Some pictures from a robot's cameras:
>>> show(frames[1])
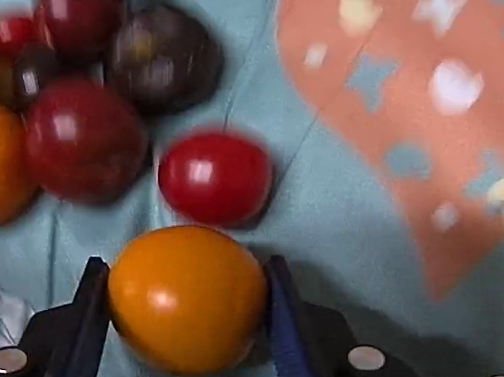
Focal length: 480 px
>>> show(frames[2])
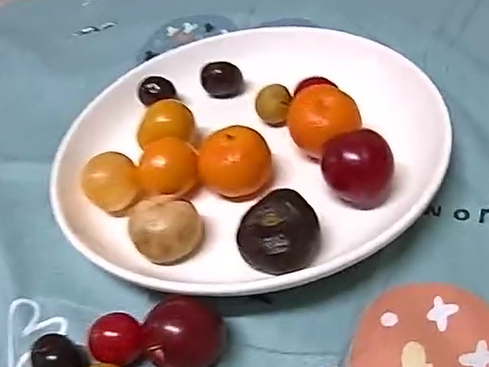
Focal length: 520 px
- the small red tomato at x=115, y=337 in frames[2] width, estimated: 3.1 cm
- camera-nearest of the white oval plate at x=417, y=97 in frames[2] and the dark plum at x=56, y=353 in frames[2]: the dark plum
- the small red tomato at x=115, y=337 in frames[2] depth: 24.9 cm
